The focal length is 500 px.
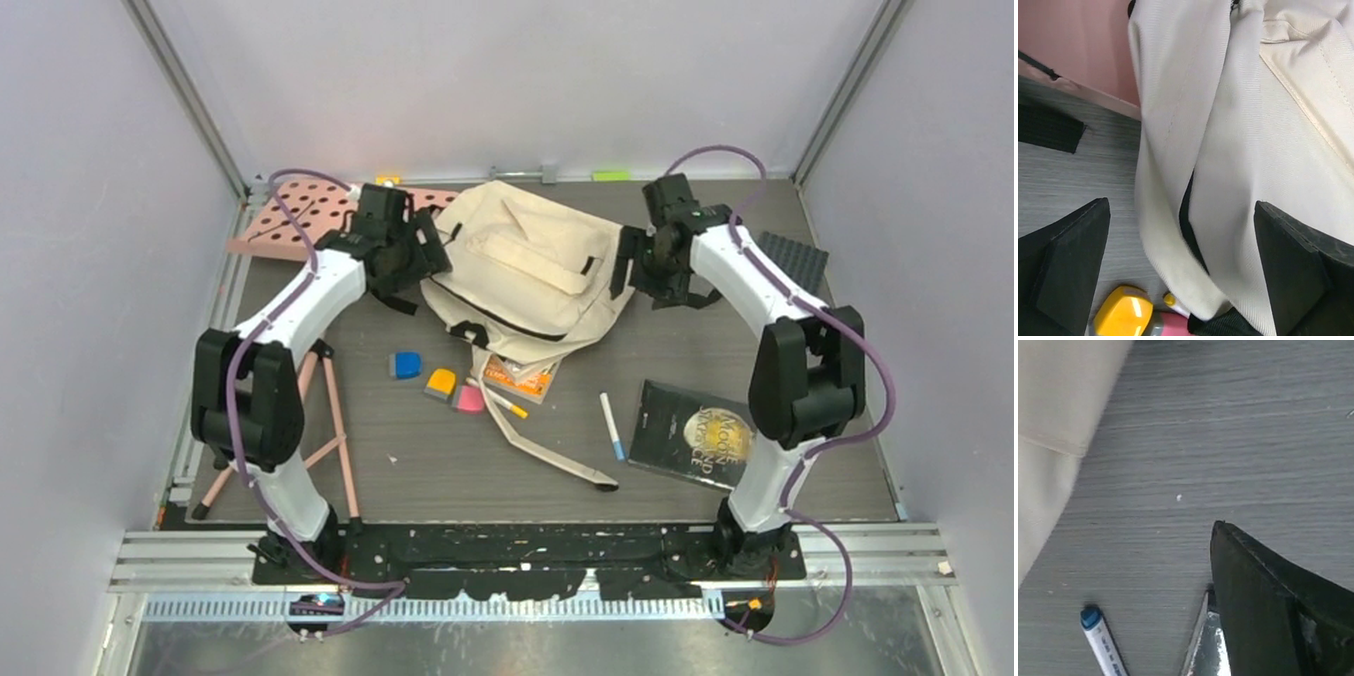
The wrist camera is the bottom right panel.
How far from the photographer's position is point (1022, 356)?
0.16 metres

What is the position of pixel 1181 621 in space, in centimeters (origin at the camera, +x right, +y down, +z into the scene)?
(-0.4, 6.5, 29.5)

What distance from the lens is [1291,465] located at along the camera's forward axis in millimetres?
238

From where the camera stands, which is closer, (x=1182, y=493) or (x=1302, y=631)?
(x=1302, y=631)

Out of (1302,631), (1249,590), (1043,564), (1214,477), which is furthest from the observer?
(1043,564)

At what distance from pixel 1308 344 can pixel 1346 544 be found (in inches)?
4.03

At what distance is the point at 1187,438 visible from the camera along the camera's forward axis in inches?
9.18

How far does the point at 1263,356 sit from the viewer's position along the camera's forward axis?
21.1 centimetres

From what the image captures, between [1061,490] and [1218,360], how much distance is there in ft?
0.29

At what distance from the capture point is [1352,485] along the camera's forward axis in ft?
0.79

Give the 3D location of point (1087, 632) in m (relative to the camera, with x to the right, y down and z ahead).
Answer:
(-0.058, 0.073, 0.291)

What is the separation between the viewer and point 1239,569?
12.0cm

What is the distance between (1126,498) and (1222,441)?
0.06 meters

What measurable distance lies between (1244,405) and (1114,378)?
0.07 metres

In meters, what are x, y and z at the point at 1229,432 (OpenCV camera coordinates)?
(0.019, -0.035, 0.231)

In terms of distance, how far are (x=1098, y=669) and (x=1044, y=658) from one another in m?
0.04

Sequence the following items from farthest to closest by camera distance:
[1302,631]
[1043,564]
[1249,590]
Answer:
1. [1043,564]
2. [1249,590]
3. [1302,631]

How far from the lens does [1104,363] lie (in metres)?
0.17

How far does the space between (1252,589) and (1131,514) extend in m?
0.15

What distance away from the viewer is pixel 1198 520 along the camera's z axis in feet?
0.84

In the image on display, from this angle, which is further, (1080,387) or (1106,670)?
(1106,670)

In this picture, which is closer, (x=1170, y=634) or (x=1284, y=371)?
(x=1284, y=371)

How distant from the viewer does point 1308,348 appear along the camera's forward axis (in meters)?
0.21
